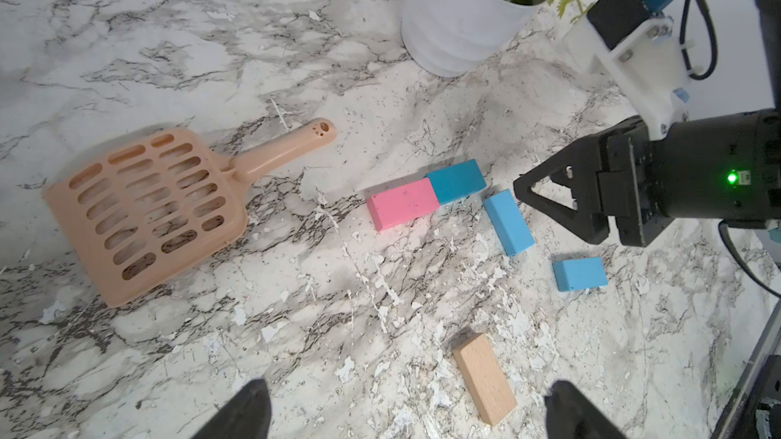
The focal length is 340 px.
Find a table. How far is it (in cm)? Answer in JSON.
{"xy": [123, 19], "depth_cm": 27.5}
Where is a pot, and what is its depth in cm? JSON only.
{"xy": [451, 19], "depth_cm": 30.3}
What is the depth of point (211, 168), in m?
0.243
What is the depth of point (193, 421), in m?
0.216
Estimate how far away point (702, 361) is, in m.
0.403
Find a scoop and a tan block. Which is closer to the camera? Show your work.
Scoop: pixel (150, 210), depth ≈ 22.2 cm
Tan block: pixel (484, 378), depth ≈ 27.9 cm
Compare the depths: 22.2 < 27.9
Closer to the camera: scoop
